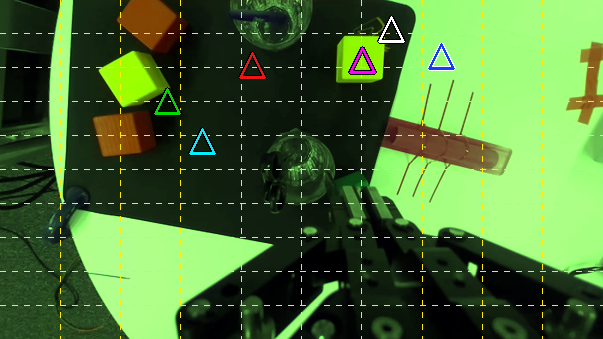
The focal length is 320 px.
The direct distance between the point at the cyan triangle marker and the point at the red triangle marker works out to 12.6 centimetres.
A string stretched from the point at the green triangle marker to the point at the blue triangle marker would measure 37.8 centimetres.
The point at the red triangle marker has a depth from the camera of 43.2 centimetres.
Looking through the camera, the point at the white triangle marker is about 42.8 centimetres away.
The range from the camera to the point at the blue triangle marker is 43.9 centimetres.
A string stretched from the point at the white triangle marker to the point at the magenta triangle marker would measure 8.4 centimetres.
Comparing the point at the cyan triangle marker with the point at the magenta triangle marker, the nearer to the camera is the point at the magenta triangle marker.
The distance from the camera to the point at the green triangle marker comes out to 44.0 centimetres.
